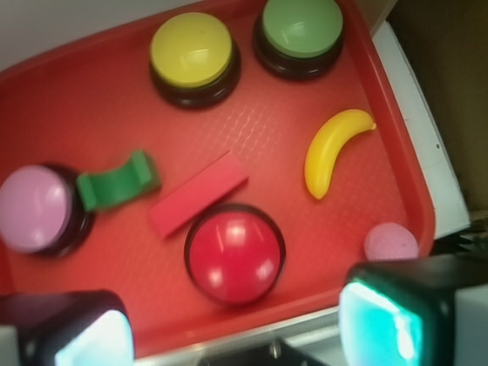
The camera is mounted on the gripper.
Query: Drawing a vertical line through the pink button @ x=36, y=210, how many of the green curved block @ x=115, y=179 and the pink button @ x=36, y=210 lie strictly to its left in the picture: one or none?
Options: none | one
Result: none
Query: On a mirror-reversed display of this view, which side of the pink textured ball would the green-topped button @ x=302, y=36 show up on, left or right?
Options: right | left
Result: right
Query: If the pink button @ x=36, y=210 is the target, which direction of camera turn would correct the aim, left or right?
Options: left | right
Result: left
Query: To carry something from the pink textured ball over to the red button @ x=234, y=253, which direction in the camera image does the arm travel, right or left?
Options: left | right
Result: left
Query: Suppose the image is mirrored top-to-bottom; is the red button @ x=234, y=253 then positioned higher in it than the red rectangular block @ x=198, y=195?
Options: no | yes
Result: yes
Query: Two claims: the green-topped button @ x=302, y=36 is to the left of the yellow button @ x=193, y=57, or the green-topped button @ x=302, y=36 is to the right of the yellow button @ x=193, y=57, from the camera's view. Which direction appears in the false claim: right or left?
Options: right | left
Result: left
